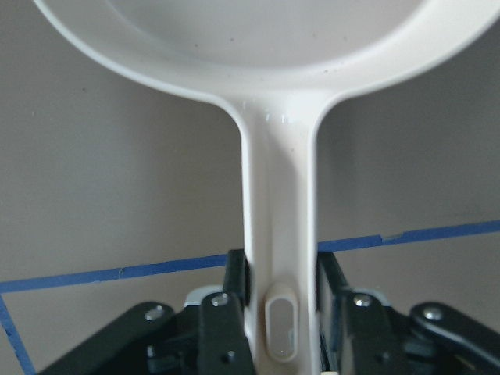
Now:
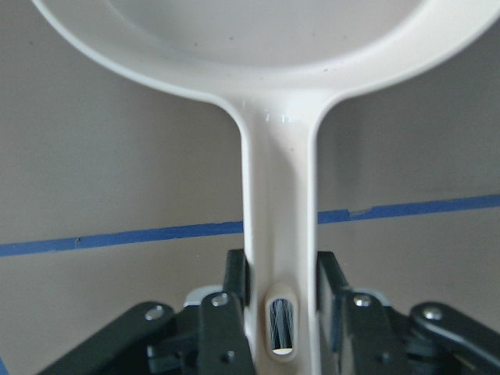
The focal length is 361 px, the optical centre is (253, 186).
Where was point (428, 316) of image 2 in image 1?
on the gripper
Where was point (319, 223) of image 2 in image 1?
[352, 247]
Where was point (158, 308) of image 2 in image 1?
on the gripper
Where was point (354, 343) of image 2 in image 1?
on the gripper
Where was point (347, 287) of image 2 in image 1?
on the gripper
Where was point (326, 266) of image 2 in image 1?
on the gripper
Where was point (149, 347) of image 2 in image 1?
on the gripper
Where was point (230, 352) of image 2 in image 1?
on the gripper
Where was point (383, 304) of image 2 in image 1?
on the gripper
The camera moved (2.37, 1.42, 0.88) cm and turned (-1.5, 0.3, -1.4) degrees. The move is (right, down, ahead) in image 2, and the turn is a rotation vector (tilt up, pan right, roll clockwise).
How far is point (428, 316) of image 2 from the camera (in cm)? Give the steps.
Same point in image 1: it moves with the camera, so can't triangulate
Estimated depth ≈ 10.0 cm
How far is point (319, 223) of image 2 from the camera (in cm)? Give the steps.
Same point in image 1: (352, 247)
Lens distortion: small
Corrected for the turn = (352, 247) rotated by (1.5, -0.3, 1.4) degrees = (348, 240)
Parallax in x = 348 - 319 = 29 px
Pixels from centre = 348 - 253 = 95 px
Depth = (focal length * move right - pixels from centre * move ahead) / parallax = (361 * 2.37 - 95 * 0.88) / 29 = (855.57 - 83.6) / 29 = 771.97 / 29 = 26.6 cm
